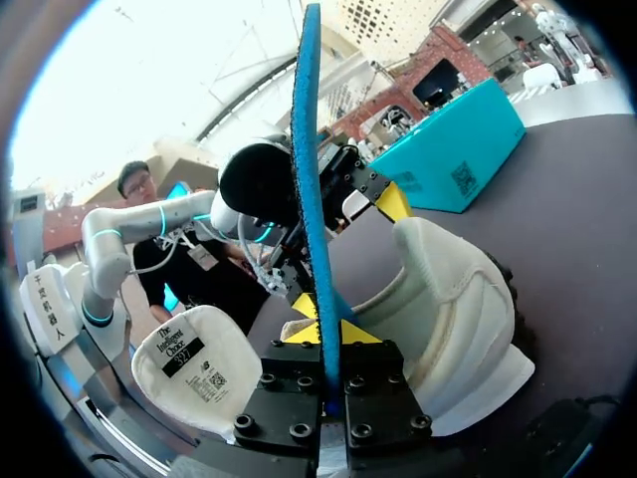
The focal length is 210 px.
Question: Compute the depth of the surface at (293, 304) in camera coordinates.
[A] 14.1 in [B] 6.7 in
Answer: [B]

Question: Tell me the distance from the camera to the shoe seen at (453, 309).
[A] 1.8 in [B] 4.1 in [C] 2.7 in
Answer: [C]

Question: What's the depth to the surface at (429, 192)?
[A] 8.4 in [B] 13.2 in
Answer: [B]

Question: Find the depth of the surface at (502, 262).
[A] 6.2 in [B] 10.5 in
Answer: [A]

Question: The surface at (244, 100) or the surface at (478, 320): which one is farther away from the camera?
[A] the surface at (244, 100) [B] the surface at (478, 320)
Answer: [A]

Question: How far is the surface at (502, 262) away from the shoe seen at (453, 309)?
[A] 1.7 in [B] 3.2 in [C] 11.0 in [D] 5.9 in
Answer: [D]

Question: In this image, is the surface at (223, 102) over 400 in away from the camera?
[A] Yes [B] No
Answer: [B]

